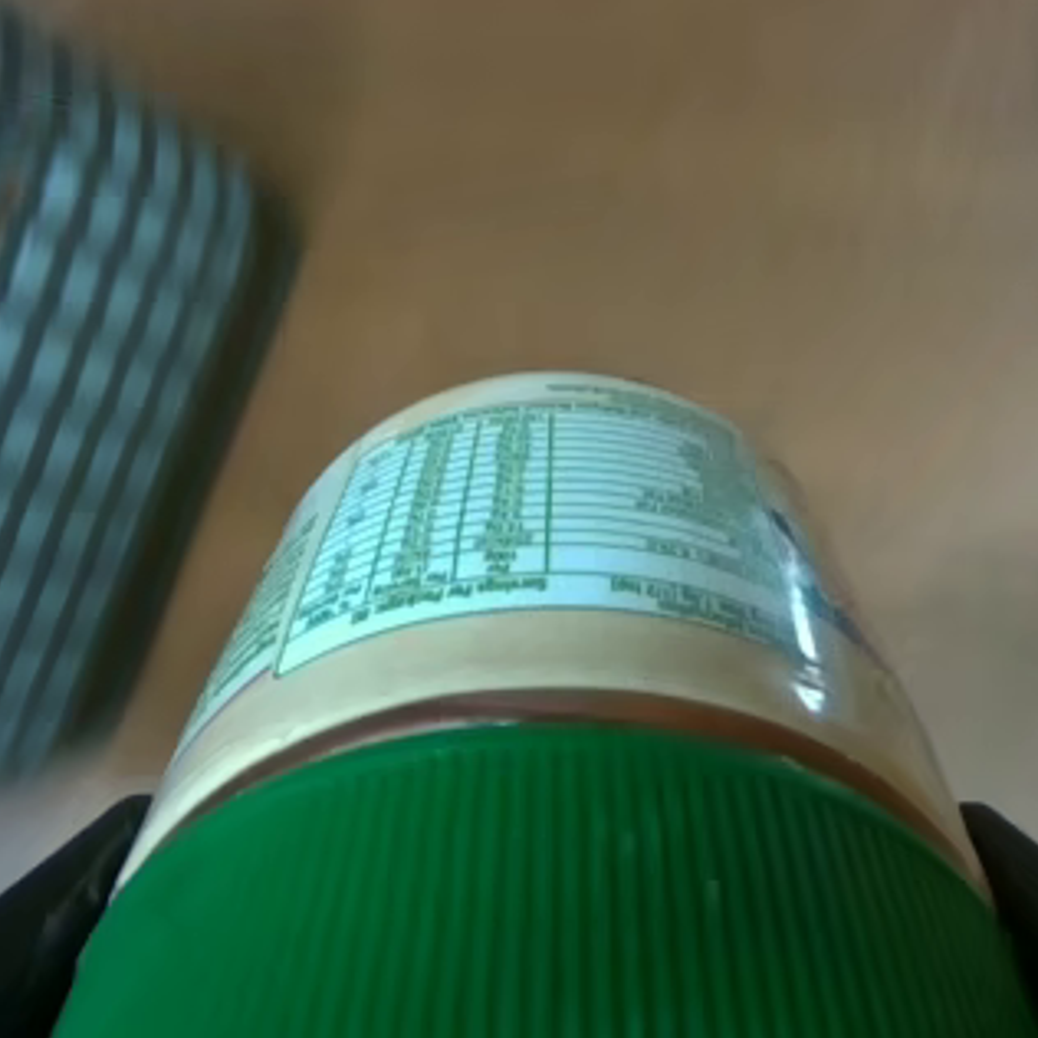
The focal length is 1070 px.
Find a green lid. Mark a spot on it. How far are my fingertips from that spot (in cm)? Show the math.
Where the fingertips would meet: pixel (585, 858), depth: about 9.5 cm
Green lid: pixel (537, 888), depth: about 5.6 cm
Ahead = object depth - fingertip depth = 5.6 - 9.5 = -3.9 cm
Right of the fingertips: about -0.2 cm
Down from the fingertips: about -1.3 cm
Total distance = sqrt(ahead^2 + right^2 + down^2) = sqrt((-3.9)^2 + (-0.2)^2 + (-1.3)^2) = 4.1 cm
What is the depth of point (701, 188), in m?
0.455
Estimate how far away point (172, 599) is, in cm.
57.6
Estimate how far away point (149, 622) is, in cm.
56.9
